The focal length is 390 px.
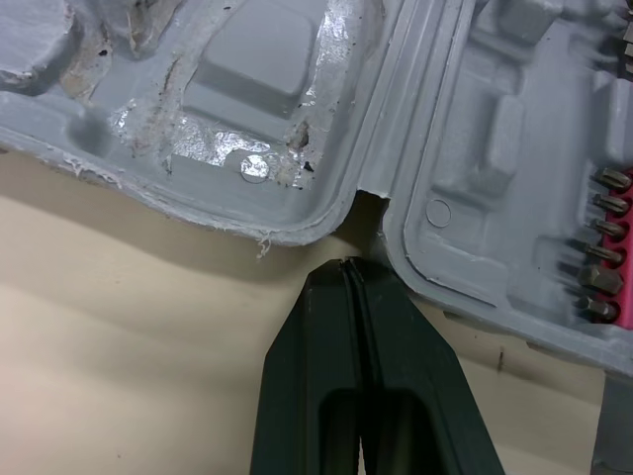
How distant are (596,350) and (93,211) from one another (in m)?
0.13

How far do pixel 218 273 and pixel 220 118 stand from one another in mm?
38

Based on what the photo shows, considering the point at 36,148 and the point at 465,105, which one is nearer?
the point at 36,148

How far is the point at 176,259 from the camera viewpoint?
97mm

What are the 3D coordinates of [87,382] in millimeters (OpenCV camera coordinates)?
(-52, 33, 90)

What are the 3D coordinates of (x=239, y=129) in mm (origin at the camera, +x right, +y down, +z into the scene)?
(-18, -27, 93)

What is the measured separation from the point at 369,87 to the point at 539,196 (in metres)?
0.06

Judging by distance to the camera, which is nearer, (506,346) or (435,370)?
(435,370)

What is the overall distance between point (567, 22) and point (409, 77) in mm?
76

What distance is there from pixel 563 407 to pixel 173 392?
0.10 m

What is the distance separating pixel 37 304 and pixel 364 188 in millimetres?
81

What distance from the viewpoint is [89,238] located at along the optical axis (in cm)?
9.5

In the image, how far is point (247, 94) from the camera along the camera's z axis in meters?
0.09

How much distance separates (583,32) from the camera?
0.13m

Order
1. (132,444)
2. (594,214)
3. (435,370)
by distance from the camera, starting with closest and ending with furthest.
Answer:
(435,370)
(132,444)
(594,214)

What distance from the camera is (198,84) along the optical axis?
0.300 ft

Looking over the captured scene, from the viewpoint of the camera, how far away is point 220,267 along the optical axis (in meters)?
0.10

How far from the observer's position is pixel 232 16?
0.307 feet

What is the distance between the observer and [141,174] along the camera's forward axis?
8.4 cm

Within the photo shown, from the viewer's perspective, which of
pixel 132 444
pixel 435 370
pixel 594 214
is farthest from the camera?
pixel 594 214

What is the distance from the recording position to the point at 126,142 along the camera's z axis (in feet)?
0.28

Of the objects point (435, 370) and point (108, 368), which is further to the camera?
point (108, 368)

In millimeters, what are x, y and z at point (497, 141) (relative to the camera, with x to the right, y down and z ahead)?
(48, -26, 99)
